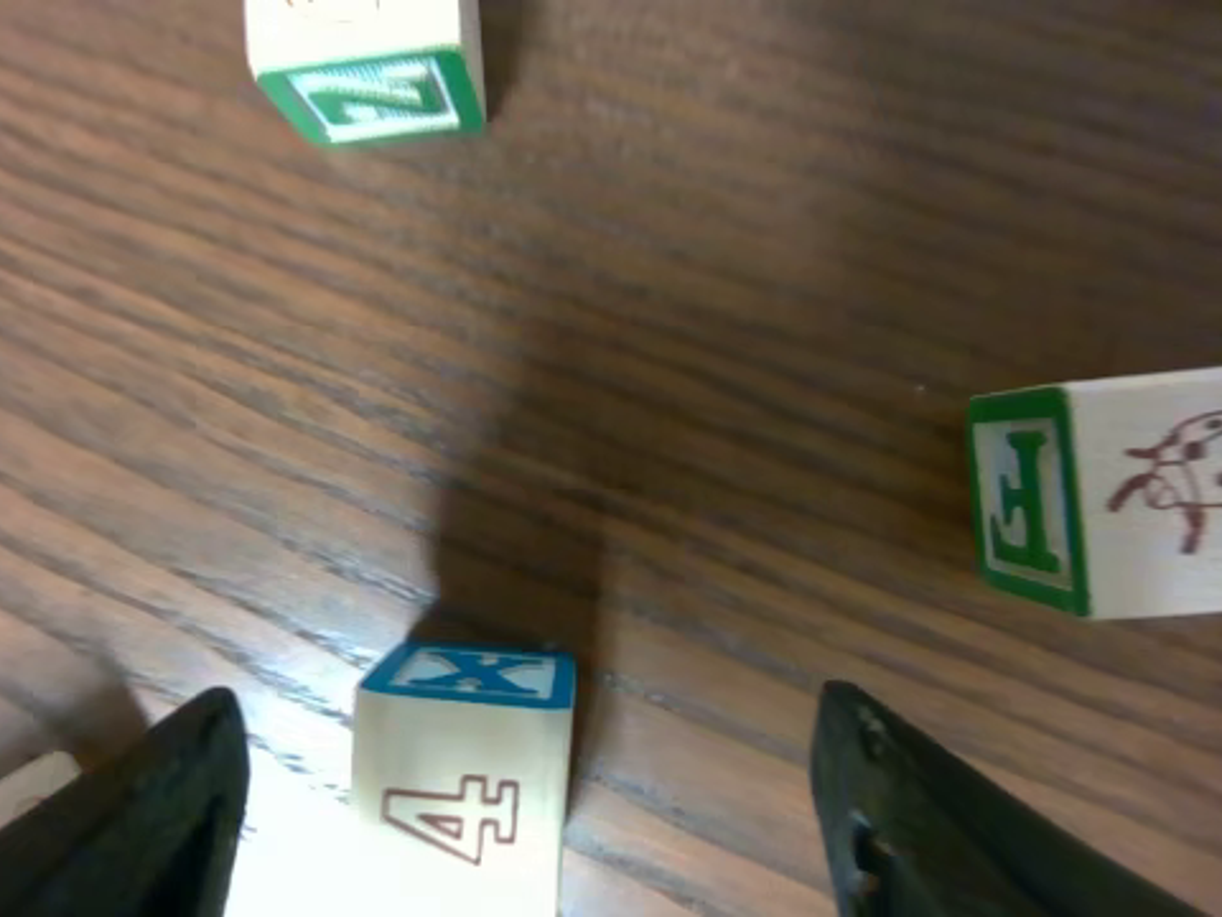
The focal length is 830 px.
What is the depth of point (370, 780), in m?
0.11
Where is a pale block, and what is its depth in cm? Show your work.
Pixel: (462, 722)
Opposite edges: (356, 775), (567, 789)
Apparent size = √((567 - 356)² + (789 - 775)²) = 211 px
Real size ≈ 2.8 cm
Distance = focal length · real size / apparent size = 830 · 2.8 / 211 = 11.0 cm
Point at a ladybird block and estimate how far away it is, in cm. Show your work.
Pixel: (1151, 482)
Opposite edges: (1148, 375), (1166, 614)
Apparent size = √((1166 - 1148)² + (614 - 375)²) = 240 px
Real size ≈ 2.9 cm
Distance = focal length · real size / apparent size = 830 · 2.9 / 240 = 10.0 cm
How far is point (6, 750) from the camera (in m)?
0.15
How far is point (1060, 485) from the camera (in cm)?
10.6
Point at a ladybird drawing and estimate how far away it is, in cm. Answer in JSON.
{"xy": [1220, 459], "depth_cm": 10.0}
